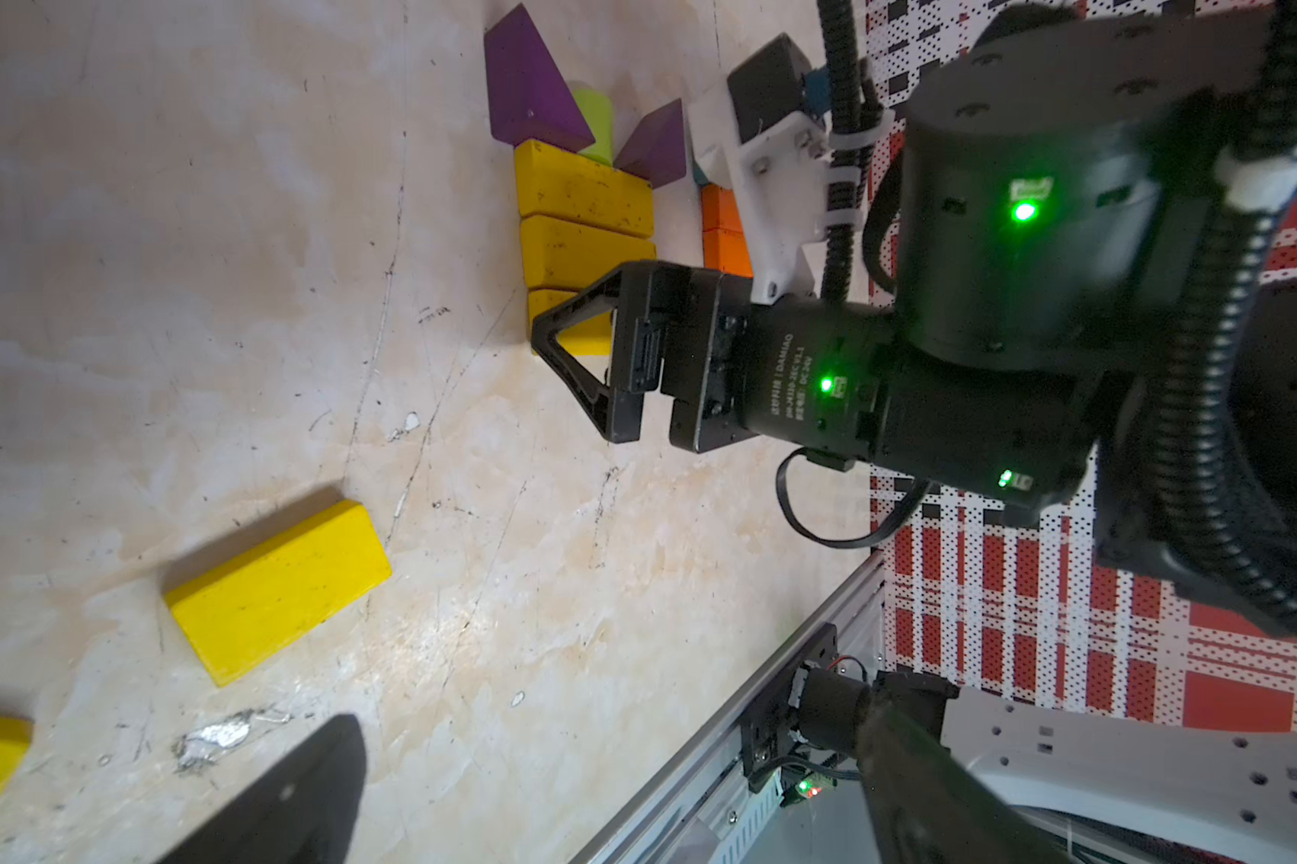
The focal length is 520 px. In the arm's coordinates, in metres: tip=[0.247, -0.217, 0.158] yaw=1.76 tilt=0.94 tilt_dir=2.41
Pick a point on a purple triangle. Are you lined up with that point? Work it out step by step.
Purple triangle: pixel (530, 100)
Going straight down, the gripper lands at: (338, 614)
Offset right in the image ≈ 0.064 m
Offset up in the image ≈ 0.197 m
Image right, in the arm's axes = (cos(yaw), sin(yaw)) = (cos(1.76), sin(1.76)) = (-0.188, 0.982)
Image up, in the arm's axes = (-sin(yaw), cos(yaw)) = (-0.982, -0.188)
Move = offset right × image right + offset up × image up = 0.064 × (-0.188, 0.982) + 0.197 × (-0.982, -0.188) = (-0.205, 0.026) m
New position = tip + move = (0.247, -0.217) + (-0.205, 0.026) = (0.042, -0.191) m
Distance to move = √((-0.205)² + 0.026²) = 0.207 m
Lined up (within 0.02 m)? 0.207 ≥ 0.02, so no
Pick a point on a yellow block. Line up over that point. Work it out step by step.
Yellow block: pixel (245, 607)
Going straight down, the gripper lands at: (338, 614)
Offset right in the image ≈ -0.029 m
Offset up in the image ≈ 0.008 m
Image right, in the arm's axes = (cos(yaw), sin(yaw)) = (cos(1.76), sin(1.76)) = (-0.188, 0.982)
Image up, in the arm's axes = (-sin(yaw), cos(yaw)) = (-0.982, -0.188)
Move = offset right × image right + offset up × image up = -0.029 × (-0.188, 0.982) + 0.008 × (-0.982, -0.188) = (-0.002, -0.030) m
New position = tip + move = (0.247, -0.217) + (-0.002, -0.030) = (0.245, -0.247) m
Distance to move = √((-0.002)² + (-0.030)²) = 0.030 m
Lined up already (within 0.02 m)? 0.030 ≥ 0.02, so no
